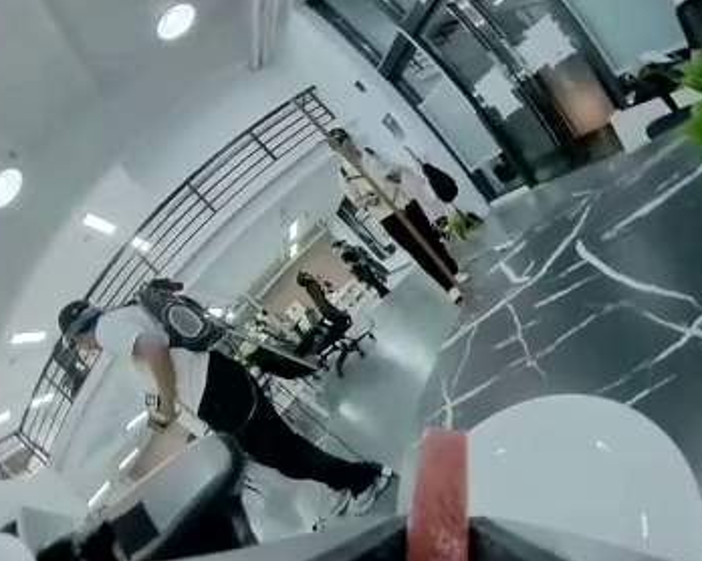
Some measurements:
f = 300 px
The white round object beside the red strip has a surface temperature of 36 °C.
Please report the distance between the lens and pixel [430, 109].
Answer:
I'd estimate 14.5ft.
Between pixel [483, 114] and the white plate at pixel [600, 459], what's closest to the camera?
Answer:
That would be the white plate at pixel [600, 459].
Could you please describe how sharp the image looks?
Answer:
Somewhat blurry
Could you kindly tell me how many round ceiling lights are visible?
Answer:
Two
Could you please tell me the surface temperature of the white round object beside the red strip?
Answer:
Its surface temperature is 36 °C.
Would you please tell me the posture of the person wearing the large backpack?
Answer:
The person is standing and leaning forward.
